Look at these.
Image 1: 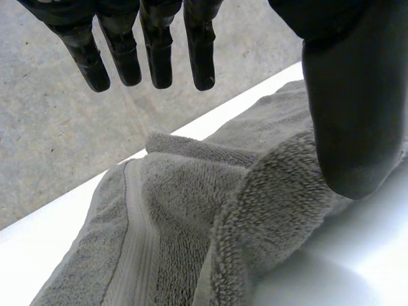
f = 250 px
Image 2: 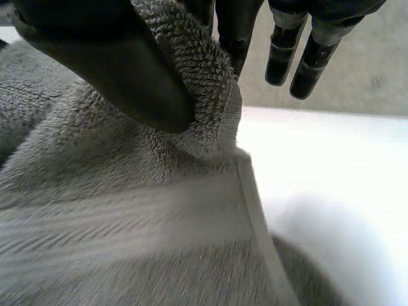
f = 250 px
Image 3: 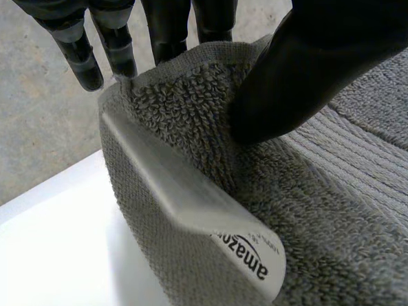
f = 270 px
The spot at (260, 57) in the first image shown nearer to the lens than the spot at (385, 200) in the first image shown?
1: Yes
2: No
2
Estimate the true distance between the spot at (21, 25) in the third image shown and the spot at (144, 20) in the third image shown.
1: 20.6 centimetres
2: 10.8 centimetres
1
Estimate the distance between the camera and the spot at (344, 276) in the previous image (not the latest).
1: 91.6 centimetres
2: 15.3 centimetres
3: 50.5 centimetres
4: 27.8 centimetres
4
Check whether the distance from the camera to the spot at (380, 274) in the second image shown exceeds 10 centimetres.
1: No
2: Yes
2
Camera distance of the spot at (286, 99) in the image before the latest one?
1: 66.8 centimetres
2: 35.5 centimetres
1
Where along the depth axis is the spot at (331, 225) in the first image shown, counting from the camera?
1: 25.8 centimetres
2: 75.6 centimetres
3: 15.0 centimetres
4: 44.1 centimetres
1
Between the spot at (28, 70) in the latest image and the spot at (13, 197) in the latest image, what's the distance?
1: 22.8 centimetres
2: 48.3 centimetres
1
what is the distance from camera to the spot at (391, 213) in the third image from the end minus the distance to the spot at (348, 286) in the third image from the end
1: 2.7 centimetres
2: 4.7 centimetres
2
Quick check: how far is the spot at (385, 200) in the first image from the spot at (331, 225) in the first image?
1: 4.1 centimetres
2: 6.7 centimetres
2
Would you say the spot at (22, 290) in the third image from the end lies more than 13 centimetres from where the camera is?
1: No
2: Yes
2
